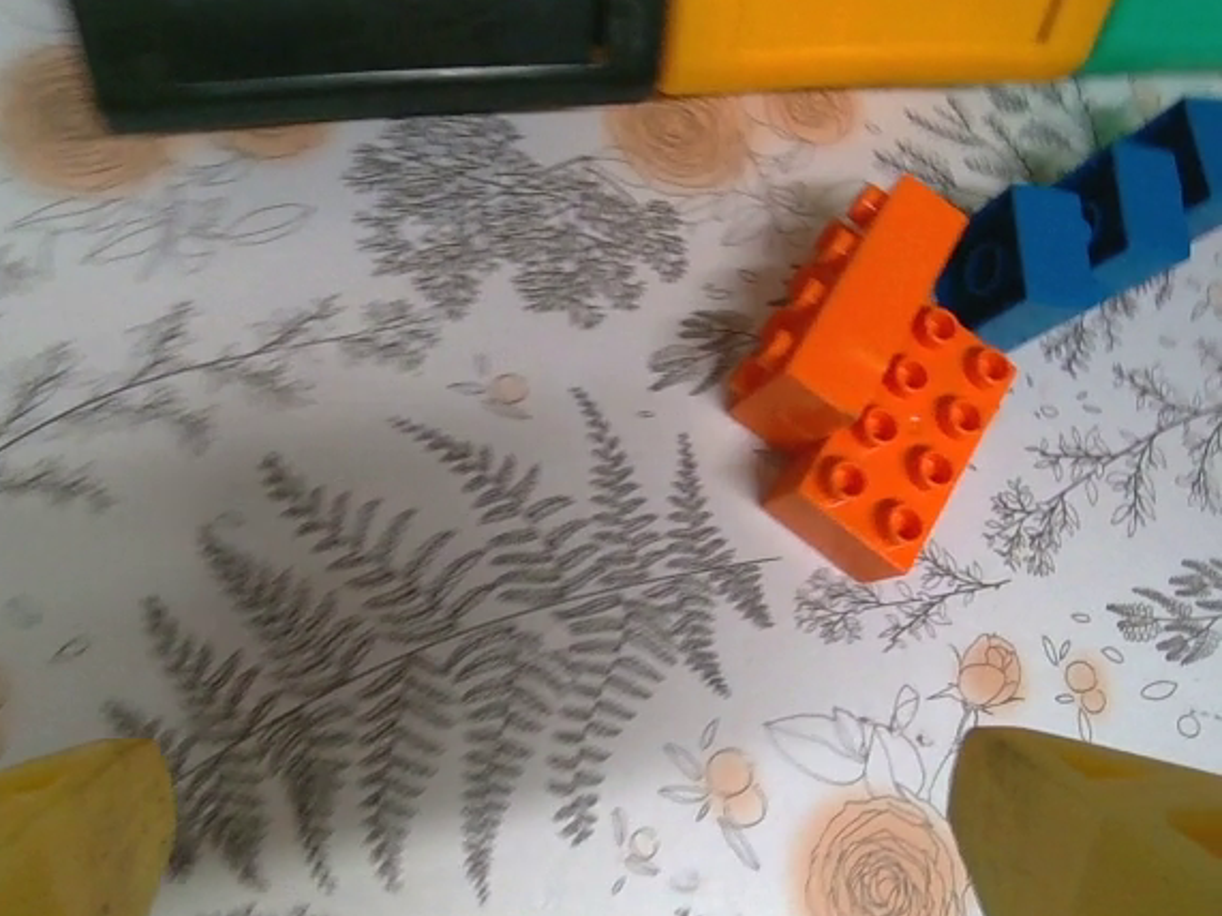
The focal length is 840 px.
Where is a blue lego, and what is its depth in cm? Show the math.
Location: (1015, 281)
Edges: (985, 206), (1050, 327)
Span in the image = √((1050 - 985)² + (327 - 206)²) = 137 px
True span ≈ 3.4 cm
Distance from the camera = focal length · true span / span in the image = 840 · 3.4 / 137 = 20.8 cm
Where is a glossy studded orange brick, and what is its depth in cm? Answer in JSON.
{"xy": [863, 495], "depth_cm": 18.3}
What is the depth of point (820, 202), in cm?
22.7
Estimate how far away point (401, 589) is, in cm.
18.0
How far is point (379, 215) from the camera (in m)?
0.20
